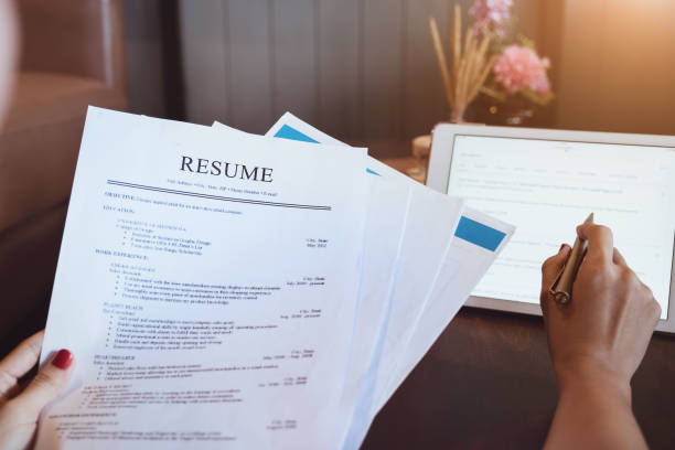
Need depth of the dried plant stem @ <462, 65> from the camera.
around 139.5 cm
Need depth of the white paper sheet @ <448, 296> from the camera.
around 62.0 cm
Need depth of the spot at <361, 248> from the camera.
around 61.3 cm
